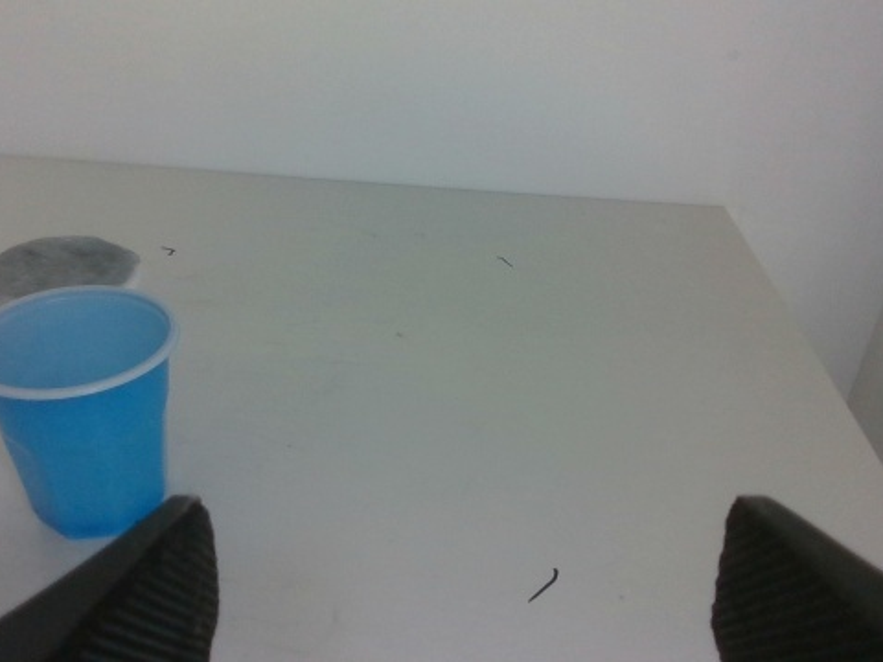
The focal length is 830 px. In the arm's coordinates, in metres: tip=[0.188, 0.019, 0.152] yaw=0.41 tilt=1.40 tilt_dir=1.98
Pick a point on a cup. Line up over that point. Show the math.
Cup: at (74, 409)
Where the gripper would land: below the picture
Error right in the picture ≈ -0.119 m
Error up in the picture ≈ 0.135 m
Picture right, in the arm's axes = (cos(yaw), sin(yaw)) = (cos(0.41), sin(0.41)) = (0.917, 0.399)
Picture up, in the arm's axes = (-sin(yaw), cos(yaw)) = (-0.399, 0.917)
Move = error right * picture right + error up * picture up = -0.119 * (0.917, 0.399) + 0.135 * (-0.399, 0.917) = (-0.163, 0.076) m
New position = tip + move = (0.188, 0.019) + (-0.163, 0.076) = (0.025, 0.095) m
Length of the move = sqrt((-0.163)^2 + 0.076^2) = 0.180 m
Lined up to begin with (within 0.02 m)? 0.180 >= 0.02, so no
